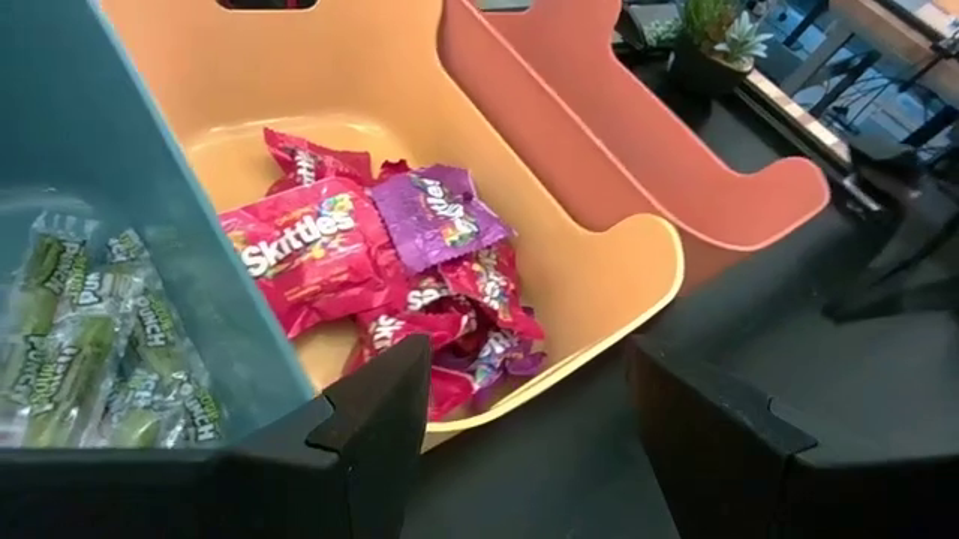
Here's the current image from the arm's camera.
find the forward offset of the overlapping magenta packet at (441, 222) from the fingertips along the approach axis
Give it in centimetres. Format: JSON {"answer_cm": 16.6}
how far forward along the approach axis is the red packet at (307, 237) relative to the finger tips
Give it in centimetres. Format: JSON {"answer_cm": 14.5}
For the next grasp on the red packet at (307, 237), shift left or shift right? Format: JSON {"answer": "left"}
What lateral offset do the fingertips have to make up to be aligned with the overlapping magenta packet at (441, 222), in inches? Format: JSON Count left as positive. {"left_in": 1.4}
